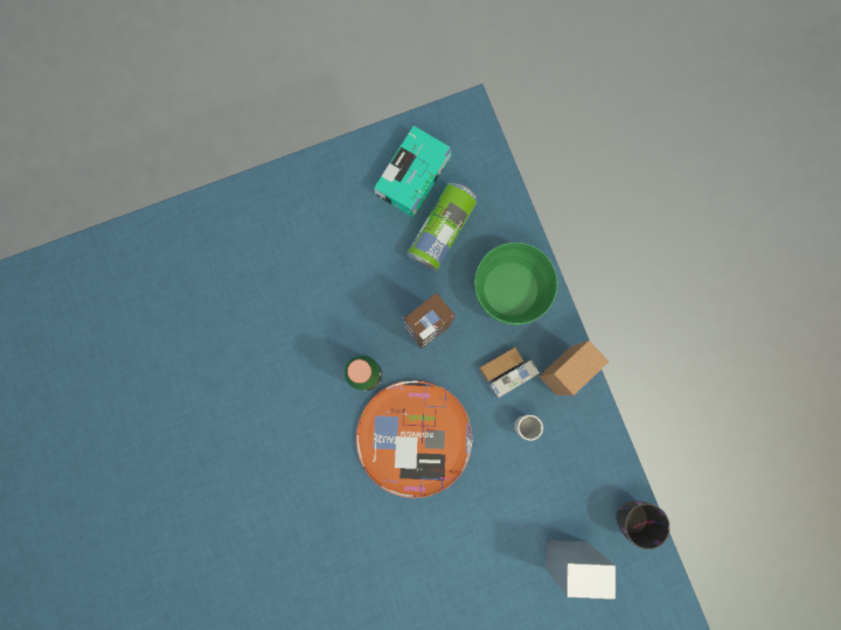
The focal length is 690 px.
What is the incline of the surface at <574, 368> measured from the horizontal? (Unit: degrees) 0
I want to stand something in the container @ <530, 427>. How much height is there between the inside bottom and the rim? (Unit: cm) 5.1
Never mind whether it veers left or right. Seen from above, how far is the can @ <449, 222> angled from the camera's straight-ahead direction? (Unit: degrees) 27
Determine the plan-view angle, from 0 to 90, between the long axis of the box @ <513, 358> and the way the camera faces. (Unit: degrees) 57
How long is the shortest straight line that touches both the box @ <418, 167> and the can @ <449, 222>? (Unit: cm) 2.2
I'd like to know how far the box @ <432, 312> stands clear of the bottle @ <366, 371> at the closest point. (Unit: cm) 6.5
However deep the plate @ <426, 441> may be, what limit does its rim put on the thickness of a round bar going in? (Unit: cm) 17.1
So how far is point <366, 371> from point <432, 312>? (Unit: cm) 11.8
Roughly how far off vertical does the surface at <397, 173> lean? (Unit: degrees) 90
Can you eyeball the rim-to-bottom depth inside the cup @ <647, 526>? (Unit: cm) 7.0
